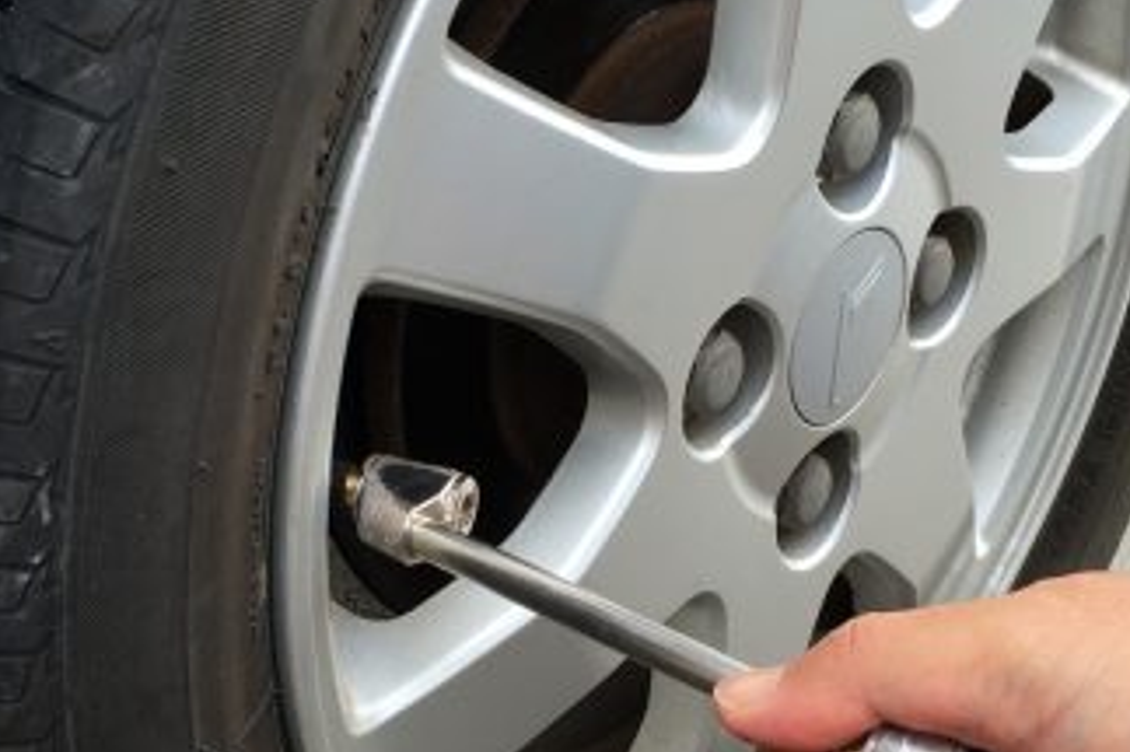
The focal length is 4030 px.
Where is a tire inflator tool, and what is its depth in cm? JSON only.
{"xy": [446, 540], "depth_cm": 91.4}
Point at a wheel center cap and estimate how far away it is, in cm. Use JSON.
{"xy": [848, 327], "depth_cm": 99.3}
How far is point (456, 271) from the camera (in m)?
0.875
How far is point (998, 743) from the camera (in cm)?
89.6
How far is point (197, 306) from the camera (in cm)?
81.5
